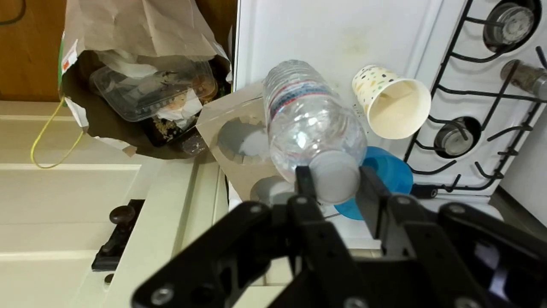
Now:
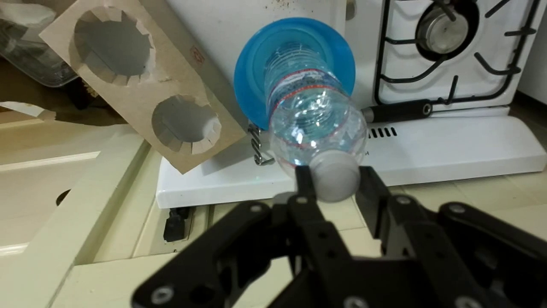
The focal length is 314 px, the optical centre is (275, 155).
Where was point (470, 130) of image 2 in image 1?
hidden
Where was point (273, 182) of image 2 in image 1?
hidden
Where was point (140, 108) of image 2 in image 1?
[247, 180]
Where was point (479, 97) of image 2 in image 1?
[470, 188]
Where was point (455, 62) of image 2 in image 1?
[458, 160]
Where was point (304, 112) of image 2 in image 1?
moved
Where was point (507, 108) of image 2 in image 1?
[488, 198]
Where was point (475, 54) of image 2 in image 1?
[475, 162]
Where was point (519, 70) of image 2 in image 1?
[502, 176]
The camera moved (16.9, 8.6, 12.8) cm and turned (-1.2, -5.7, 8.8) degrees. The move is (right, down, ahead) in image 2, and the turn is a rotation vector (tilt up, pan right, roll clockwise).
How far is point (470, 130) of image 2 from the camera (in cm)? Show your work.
In image 1: hidden, so can't triangulate
Depth ≈ 52.3 cm
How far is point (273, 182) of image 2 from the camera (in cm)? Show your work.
In image 1: hidden, so can't triangulate
Depth ≈ 46.2 cm
